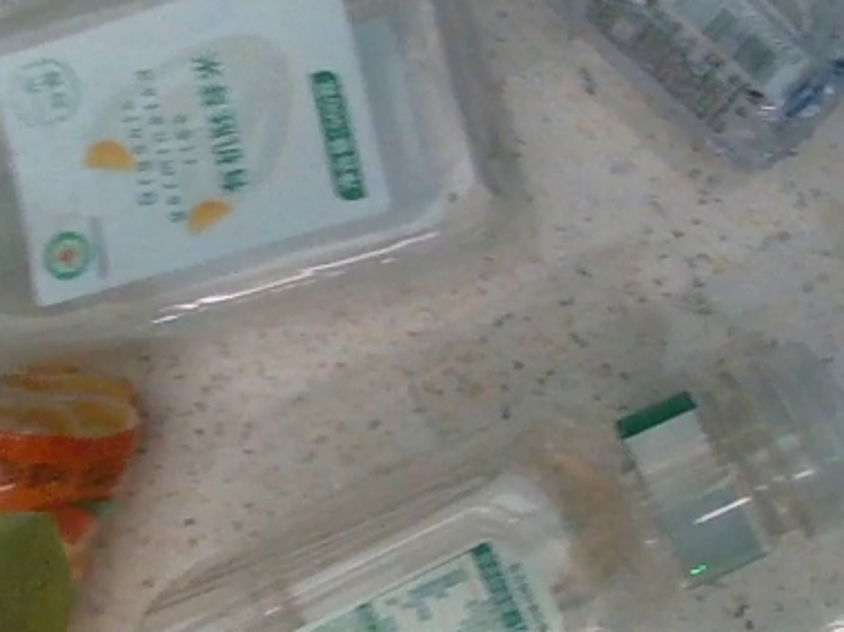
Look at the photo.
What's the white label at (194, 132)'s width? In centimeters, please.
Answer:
5.9
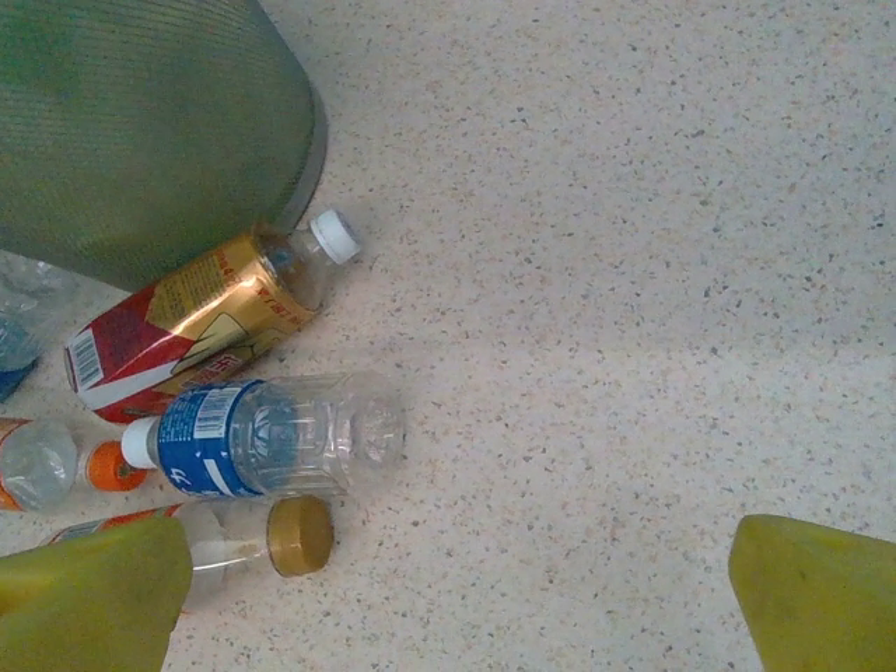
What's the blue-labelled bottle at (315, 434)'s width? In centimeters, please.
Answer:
5.8
